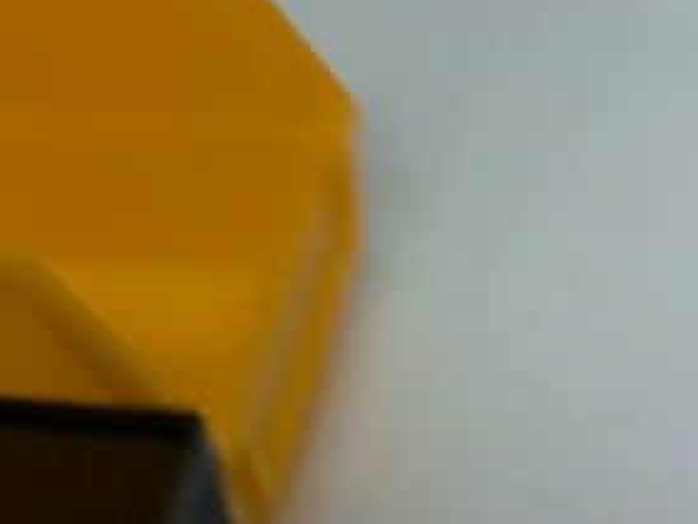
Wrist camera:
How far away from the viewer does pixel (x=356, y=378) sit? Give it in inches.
16.2 inches

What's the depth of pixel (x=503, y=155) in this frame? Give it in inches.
18.1 inches

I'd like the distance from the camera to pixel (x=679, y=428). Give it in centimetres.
38.5 centimetres

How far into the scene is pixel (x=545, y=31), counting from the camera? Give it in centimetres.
49.6 centimetres

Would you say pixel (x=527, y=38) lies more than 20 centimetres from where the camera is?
Yep

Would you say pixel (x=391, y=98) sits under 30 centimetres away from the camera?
Nope

